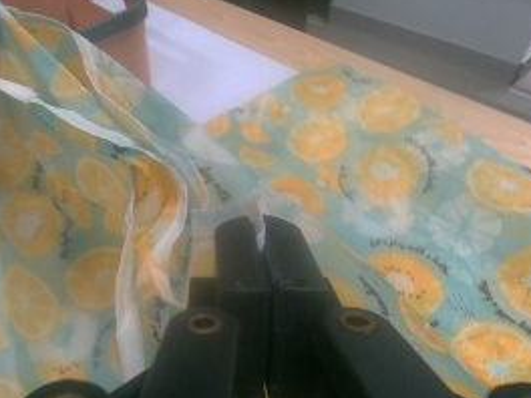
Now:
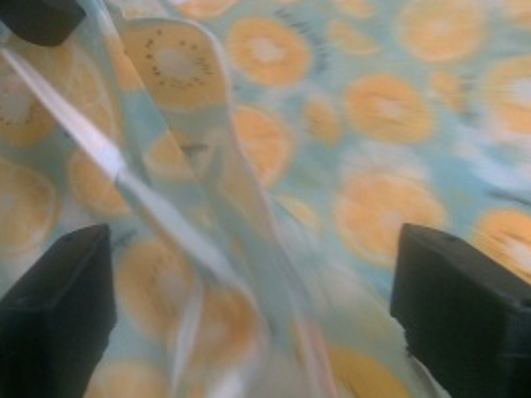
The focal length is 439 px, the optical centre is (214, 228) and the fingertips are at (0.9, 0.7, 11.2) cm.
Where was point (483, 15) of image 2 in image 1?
[344, 127]
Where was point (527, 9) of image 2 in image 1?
[372, 118]
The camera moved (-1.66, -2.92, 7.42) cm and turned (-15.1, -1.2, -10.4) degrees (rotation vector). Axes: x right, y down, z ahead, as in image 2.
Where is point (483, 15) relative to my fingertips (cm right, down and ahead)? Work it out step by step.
Match in image 1: (344, 127)
Lens distortion: small
Without the rotation = (344, 127) rotated by (15.1, 1.2, 10.4) degrees = (396, 24)
Parallax in x = 396 - 483 = -87 px
Pixels from centre = 396 - 214 = 182 px
Depth = (focal length · move right - pixels from centre · move ahead) / parallax = (439 · (-1.66) - 182 · 7.42) / (-87) = (-728.74 - 1350.44) / (-87) = -2079.18 / (-87) = 23.9 cm
Right of the camera ≈ 14.8 cm
Down from the camera ≈ -11.8 cm
Offset = (right, down, depth) - fingertips = (14.8, -11.8, 23.9) - (0.9, 0.7, 11.2) = (13.9, -12.5, 12.7) cm
Between the fingers? no
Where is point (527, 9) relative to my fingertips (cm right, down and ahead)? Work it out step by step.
Match in image 1: (372, 118)
Lens distortion: small
Without the rotation = (372, 118) rotated by (15.1, 1.2, 10.4) degrees = (429, 19)
Parallax in x = 429 - 527 = -98 px
Pixels from centre = 429 - 214 = 215 px
Depth = (focal length · move right - pixels from centre · move ahead) / parallax = (439 · (-1.66) - 215 · 7.42) / (-98) = (-728.74 - 1595.3) / (-98) = -2324.04 / (-98) = 23.7 cm
Right of the camera ≈ 17.1 cm
Down from the camera ≈ -12.0 cm
Offset = (right, down, depth) - fingertips = (17.1, -12.0, 23.7) - (0.9, 0.7, 11.2) = (16.2, -12.7, 12.5) cm
Between the fingers? no
